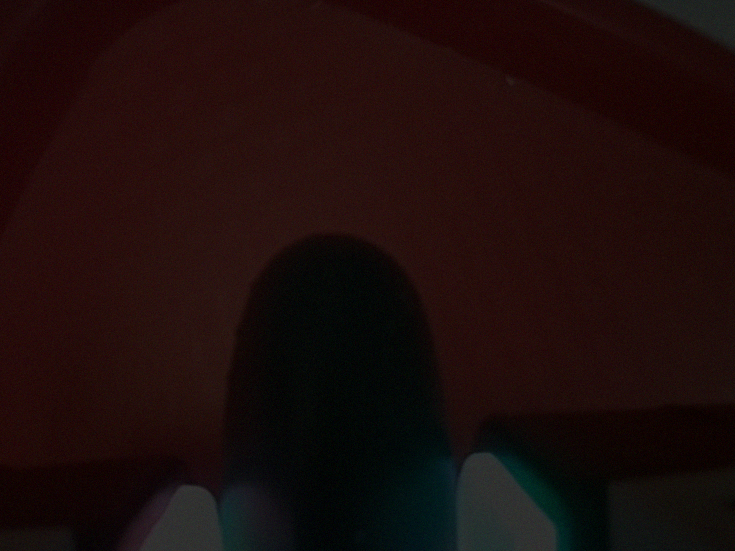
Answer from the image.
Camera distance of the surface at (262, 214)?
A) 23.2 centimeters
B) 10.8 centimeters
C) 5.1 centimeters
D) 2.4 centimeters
B
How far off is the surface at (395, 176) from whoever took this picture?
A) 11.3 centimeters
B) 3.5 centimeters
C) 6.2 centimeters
A
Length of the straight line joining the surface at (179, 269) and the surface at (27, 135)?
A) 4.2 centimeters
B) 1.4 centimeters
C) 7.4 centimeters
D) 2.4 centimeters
A
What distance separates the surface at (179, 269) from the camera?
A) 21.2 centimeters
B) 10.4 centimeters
B
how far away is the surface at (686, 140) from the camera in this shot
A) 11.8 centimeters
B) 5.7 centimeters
A
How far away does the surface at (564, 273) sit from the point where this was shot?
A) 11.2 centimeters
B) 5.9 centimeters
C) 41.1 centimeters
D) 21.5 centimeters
A
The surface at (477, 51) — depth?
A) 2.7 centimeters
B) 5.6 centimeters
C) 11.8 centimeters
C
